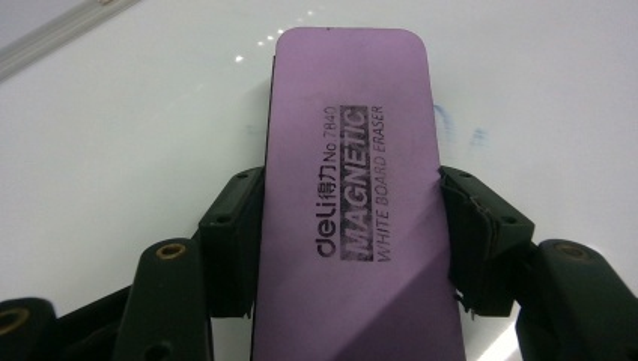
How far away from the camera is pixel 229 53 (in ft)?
0.487

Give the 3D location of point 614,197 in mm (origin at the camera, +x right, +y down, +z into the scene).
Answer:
(107, 6, 117)

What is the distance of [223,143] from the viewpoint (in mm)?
132

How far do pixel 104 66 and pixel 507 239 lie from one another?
0.569 ft

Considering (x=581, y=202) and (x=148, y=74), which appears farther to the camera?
(x=148, y=74)

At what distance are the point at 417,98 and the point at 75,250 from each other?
0.429 ft

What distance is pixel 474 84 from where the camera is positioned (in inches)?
5.36

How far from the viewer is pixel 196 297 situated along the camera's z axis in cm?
5.3

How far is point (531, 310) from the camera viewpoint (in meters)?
0.062

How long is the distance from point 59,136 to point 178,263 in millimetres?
120

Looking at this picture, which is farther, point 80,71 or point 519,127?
point 80,71

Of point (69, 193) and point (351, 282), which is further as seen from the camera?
point (69, 193)

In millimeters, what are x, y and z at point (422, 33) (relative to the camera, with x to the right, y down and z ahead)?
(47, -67, 147)

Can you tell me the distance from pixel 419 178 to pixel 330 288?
36mm

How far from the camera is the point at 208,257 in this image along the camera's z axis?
2.68 inches

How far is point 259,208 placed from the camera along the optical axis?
0.268 ft

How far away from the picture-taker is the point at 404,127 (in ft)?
0.295
